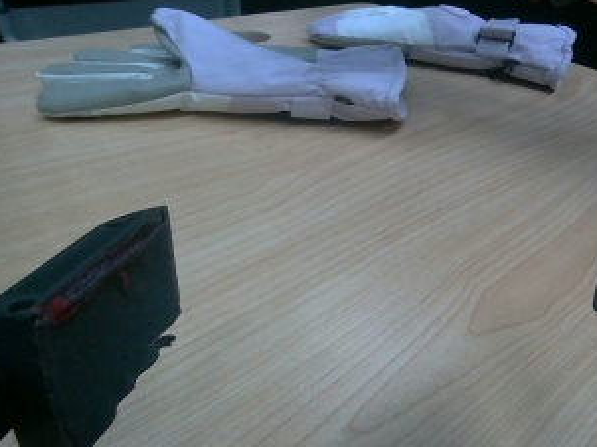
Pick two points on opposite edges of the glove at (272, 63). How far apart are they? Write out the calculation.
Real size ~ 23.2 cm
Endpoints: (76, 61), (404, 66)
Size in pixels = sqrt((404 - 76)**2 + (66 - 61)**2) = 328 px
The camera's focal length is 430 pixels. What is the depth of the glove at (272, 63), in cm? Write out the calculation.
Distance = focal length * real size / size in pixels = 430 * 23.2 / 328 = 30.4 cm
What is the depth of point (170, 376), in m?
0.138
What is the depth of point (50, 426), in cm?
5.8
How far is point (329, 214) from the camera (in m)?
0.214
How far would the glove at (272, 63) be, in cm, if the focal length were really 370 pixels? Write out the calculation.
Distance = focal length * real size / size in pixels = 370 * 23.2 / 328 = 26.2 cm
